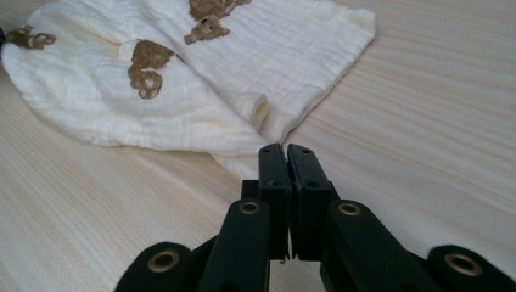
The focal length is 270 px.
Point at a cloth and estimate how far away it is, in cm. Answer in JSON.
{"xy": [213, 91], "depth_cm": 15.8}
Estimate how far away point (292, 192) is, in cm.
8.3
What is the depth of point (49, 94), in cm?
19.4
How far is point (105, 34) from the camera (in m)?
0.22
